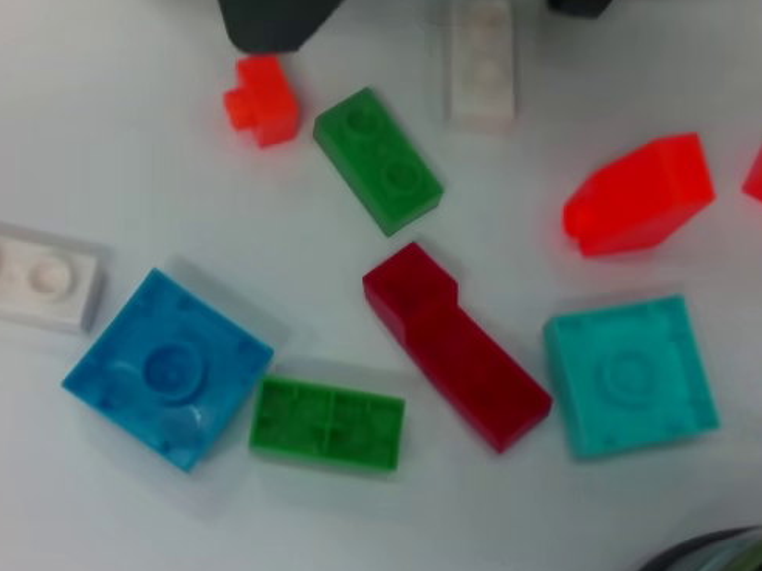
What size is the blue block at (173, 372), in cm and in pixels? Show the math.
Actual size ≈ 3.3 cm
Endpoints: (109, 327), (233, 414)
Size in the image = √((233 − 109)² + (414 − 327)²) = 151 px
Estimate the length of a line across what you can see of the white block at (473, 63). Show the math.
Actual size ≈ 1.7 cm
Endpoints: (448, 63), (513, 63)
Size in the image = 513 − 448 = 65 px
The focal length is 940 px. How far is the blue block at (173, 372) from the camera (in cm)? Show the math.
Distance = focal length × actual size / size in the image = 940 × 3.3 / 151 = 20.5 cm
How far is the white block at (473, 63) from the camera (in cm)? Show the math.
Distance = focal length × actual size / size in the image = 940 × 1.7 / 65 = 24.6 cm
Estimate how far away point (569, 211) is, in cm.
22.4
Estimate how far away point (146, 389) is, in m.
0.204
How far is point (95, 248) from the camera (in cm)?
21.7
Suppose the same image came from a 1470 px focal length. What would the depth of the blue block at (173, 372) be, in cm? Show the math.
Distance = focal length × actual size / size in the image = 1470 × 3.3 / 151 = 32.1 cm
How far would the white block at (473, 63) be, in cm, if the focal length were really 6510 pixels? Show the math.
Distance = focal length × actual size / size in the image = 6510 × 1.7 / 65 = 170.3 cm
